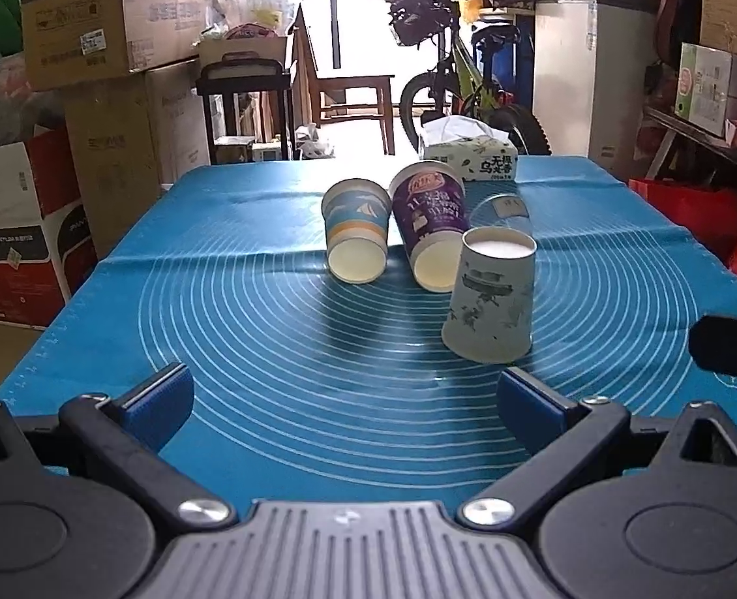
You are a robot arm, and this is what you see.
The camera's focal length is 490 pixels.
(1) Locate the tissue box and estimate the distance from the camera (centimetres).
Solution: 469,154, 62.0 cm
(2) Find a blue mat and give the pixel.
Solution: 283,350
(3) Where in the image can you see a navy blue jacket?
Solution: This image doesn't seem to have a navy blue jacket in it.
